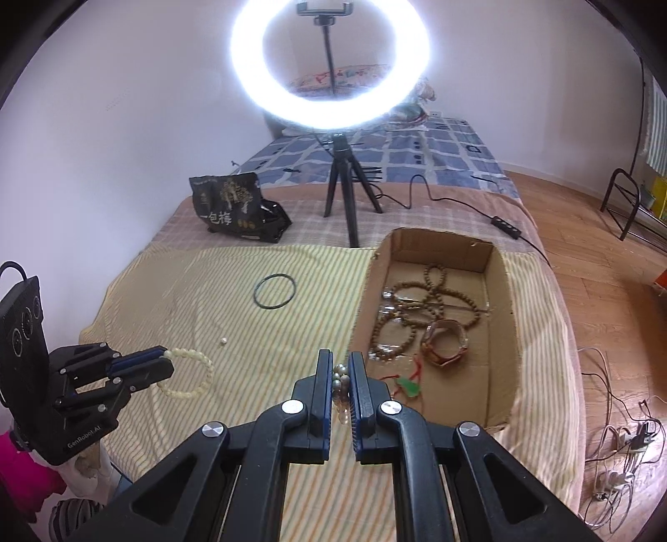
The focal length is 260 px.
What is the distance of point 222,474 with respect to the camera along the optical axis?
0.181ft

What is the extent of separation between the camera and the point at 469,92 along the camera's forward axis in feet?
3.348

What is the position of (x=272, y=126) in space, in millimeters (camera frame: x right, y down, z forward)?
(-324, -830, 1086)

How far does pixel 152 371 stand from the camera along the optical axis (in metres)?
0.147

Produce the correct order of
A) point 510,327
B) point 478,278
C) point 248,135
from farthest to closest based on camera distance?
point 248,135, point 478,278, point 510,327

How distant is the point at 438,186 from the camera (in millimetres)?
552

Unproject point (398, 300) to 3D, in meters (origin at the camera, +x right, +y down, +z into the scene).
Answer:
(0.084, 0.015, 0.339)

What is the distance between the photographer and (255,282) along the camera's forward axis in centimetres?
42.0

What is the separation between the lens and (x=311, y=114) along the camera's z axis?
311 mm

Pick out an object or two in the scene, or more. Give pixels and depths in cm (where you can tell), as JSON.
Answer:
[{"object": "watch", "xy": [446, 338], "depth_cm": 29.7}, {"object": "red cord", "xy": [407, 386]}, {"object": "open box", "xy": [505, 334], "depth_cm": 24.7}]

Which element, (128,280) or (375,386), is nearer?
(375,386)

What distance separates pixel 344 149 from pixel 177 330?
0.409 metres

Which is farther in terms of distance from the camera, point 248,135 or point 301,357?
point 248,135

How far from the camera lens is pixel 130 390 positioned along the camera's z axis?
0.425 ft

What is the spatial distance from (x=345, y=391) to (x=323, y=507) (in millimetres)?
197

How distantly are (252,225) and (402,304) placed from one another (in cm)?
31.5

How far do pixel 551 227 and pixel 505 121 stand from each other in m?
0.755

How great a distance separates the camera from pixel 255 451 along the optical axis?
58 millimetres
